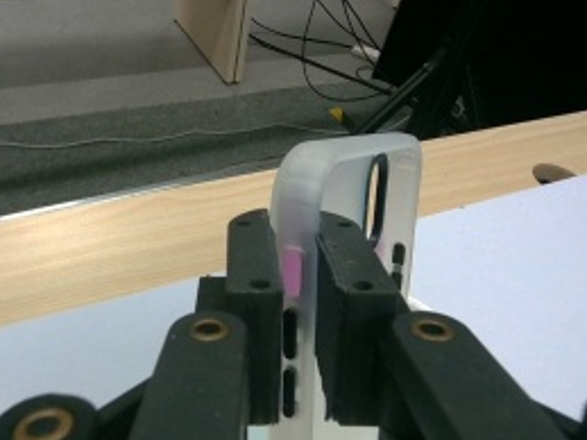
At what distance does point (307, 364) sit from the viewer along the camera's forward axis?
10.9 centimetres

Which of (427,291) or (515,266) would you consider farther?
(515,266)

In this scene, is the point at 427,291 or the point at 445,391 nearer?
the point at 445,391

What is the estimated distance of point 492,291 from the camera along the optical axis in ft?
1.06

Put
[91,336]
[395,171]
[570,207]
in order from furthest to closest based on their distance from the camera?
[570,207]
[91,336]
[395,171]

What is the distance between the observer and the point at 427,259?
0.33 meters

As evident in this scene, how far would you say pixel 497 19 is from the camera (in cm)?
133.5

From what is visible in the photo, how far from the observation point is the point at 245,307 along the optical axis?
8.0cm

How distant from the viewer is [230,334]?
0.233 feet

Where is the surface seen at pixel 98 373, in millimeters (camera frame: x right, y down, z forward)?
(-95, 74, 230)

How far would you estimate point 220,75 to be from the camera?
1772 millimetres

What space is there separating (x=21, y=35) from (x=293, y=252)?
2.03 meters

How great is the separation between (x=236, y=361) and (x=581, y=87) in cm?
136.0

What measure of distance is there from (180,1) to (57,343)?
77.38 inches

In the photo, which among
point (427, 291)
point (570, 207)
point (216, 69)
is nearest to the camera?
point (427, 291)

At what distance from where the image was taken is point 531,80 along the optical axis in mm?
1303

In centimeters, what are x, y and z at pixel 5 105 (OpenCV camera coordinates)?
(-88.3, -35.1, 142.6)

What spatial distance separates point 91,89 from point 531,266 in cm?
154.3

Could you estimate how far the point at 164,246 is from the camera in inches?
12.66

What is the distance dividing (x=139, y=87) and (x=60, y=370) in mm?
1546

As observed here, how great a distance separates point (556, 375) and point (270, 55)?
1.84m

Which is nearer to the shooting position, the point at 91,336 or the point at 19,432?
the point at 19,432

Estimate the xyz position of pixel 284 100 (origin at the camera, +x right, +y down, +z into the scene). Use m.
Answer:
(-0.036, -0.416, 1.724)
